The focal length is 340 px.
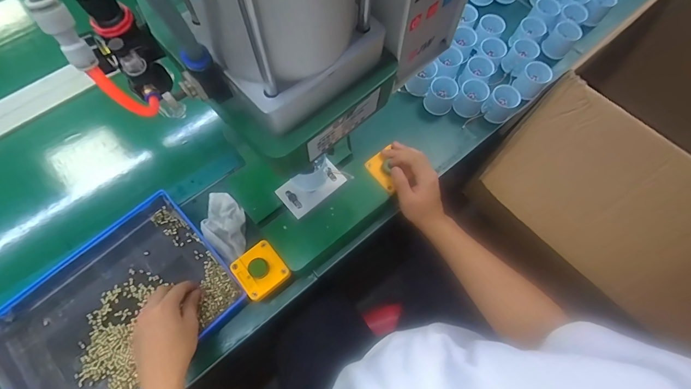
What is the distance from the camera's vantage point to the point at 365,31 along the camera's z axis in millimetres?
244

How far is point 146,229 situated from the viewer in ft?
1.894

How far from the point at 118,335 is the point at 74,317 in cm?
7.5

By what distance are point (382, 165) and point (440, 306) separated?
0.270m

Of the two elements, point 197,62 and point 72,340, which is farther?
point 72,340

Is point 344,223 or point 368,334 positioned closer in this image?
point 344,223

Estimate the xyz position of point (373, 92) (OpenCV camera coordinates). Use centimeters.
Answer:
(2.2, -8.1, 27.0)

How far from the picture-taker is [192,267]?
1.817 ft

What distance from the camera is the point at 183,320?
477 mm

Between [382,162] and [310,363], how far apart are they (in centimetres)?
44.5

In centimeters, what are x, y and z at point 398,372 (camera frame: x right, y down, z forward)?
(6.0, 20.4, 39.2)

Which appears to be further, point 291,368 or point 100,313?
point 291,368

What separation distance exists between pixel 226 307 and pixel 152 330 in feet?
0.332

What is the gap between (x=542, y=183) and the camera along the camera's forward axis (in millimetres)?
682

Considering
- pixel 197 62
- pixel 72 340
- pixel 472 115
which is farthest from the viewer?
pixel 472 115

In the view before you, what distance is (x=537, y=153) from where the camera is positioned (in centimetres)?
64.3

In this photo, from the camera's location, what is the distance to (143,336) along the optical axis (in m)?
0.441

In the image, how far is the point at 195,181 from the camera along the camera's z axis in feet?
2.059

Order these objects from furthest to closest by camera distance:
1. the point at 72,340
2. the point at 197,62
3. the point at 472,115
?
the point at 472,115 → the point at 72,340 → the point at 197,62

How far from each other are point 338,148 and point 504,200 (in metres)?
0.443

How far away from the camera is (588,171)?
0.589m

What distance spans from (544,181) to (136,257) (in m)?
0.757

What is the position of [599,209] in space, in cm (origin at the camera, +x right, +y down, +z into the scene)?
(47.7, 2.8, 64.1)
